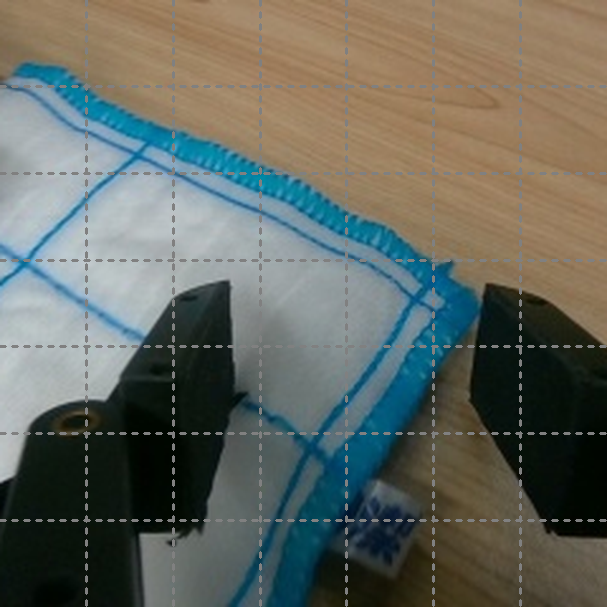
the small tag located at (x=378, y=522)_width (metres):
0.012
